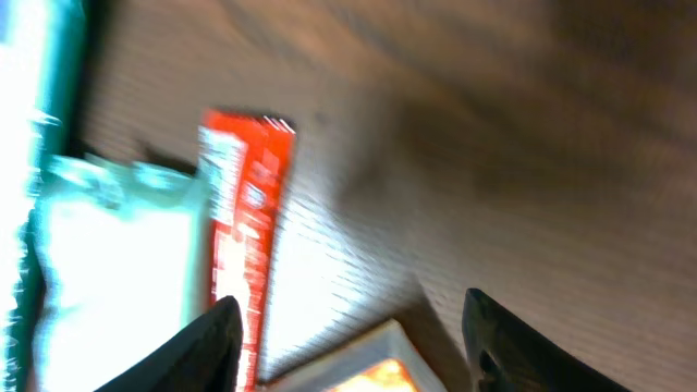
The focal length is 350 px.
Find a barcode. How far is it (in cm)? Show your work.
Position in the image: (223, 148)
Edge pixels: (222, 132), (231, 224)
Size in pixels = √((231 - 222)² + (224 - 132)²) = 92 px
Actual size ≈ 3.5 cm
Distance from the camera = focal length · actual size / size in pixels = 350 · 3.5 / 92 = 13.3 cm
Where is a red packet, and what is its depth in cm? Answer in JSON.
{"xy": [247, 141], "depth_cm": 13.1}
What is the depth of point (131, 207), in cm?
12.4
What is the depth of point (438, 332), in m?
0.14
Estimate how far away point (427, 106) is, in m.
0.12
